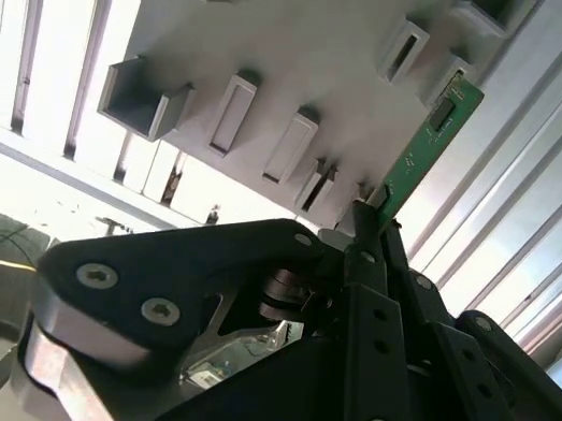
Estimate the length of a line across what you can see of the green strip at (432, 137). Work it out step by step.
Real span ≈ 5.6 cm
Edge pixels: (378, 215), (470, 84)
Apparent span = √((470 - 378)² + (215 - 84)²) = 160 px
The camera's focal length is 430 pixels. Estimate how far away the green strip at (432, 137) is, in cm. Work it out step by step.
Distance from the camera = focal length × real span / apparent span = 430 × 5.6 / 160 = 15.1 cm
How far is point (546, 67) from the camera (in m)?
0.282
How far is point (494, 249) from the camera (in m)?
0.358
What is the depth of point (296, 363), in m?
0.082
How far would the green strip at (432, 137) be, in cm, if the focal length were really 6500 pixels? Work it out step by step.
Distance from the camera = focal length × real span / apparent span = 6500 × 5.6 / 160 = 227.5 cm
